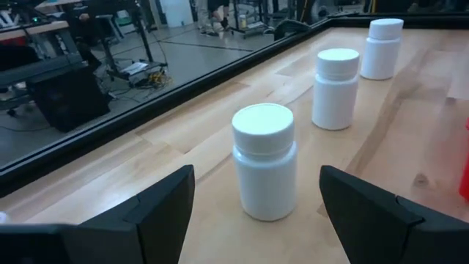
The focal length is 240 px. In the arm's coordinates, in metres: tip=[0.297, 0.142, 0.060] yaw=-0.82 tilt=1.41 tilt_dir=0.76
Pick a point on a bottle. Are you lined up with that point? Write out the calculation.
Bottle: pixel (262, 122)
Going straight down, the gripper lands at: (261, 258)
Offset right in the picture: about 0.005 m
Offset up in the picture: about 0.033 m
Picture right, in the arm's axes = (cos(yaw), sin(yaw)) = (cos(-0.82), sin(-0.82)) = (0.682, -0.731)
Picture up, in the arm's axes = (-sin(yaw), cos(yaw)) = (0.731, 0.682)
Move = offset right * picture right + offset up * picture up = 0.005 * (0.682, -0.731) + 0.033 * (0.731, 0.682) = (0.028, 0.019) m
Target = tip + move = (0.297, 0.142) + (0.028, 0.019) = (0.325, 0.161) m
Length of the move = sqrt(0.028^2 + 0.019^2) = 0.034 m
Lined up (within 0.02 m)? 0.034 >= 0.02, so no
